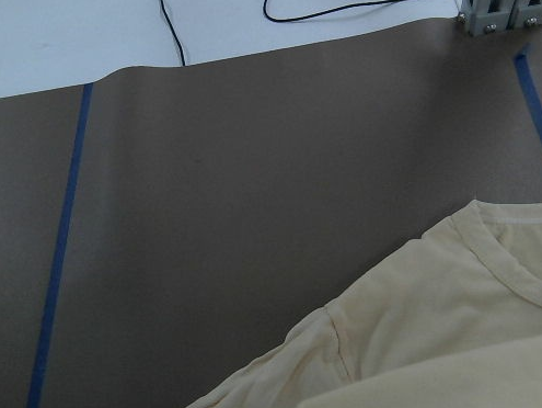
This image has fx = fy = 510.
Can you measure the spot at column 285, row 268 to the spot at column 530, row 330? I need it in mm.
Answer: The distance is about 165 millimetres.
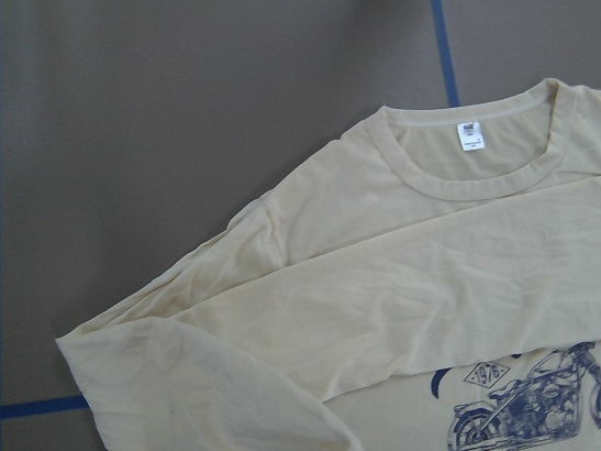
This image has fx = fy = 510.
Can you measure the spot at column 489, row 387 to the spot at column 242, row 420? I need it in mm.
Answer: The distance is about 197 millimetres.
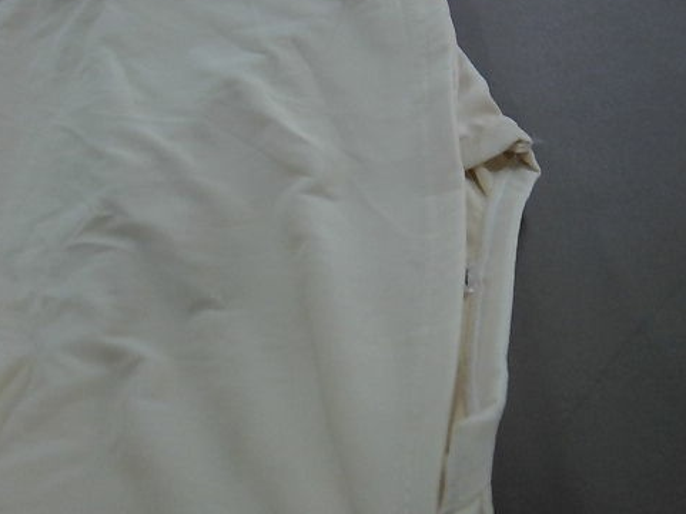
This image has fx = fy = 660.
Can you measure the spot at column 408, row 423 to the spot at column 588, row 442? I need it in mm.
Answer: The distance is about 83 millimetres.
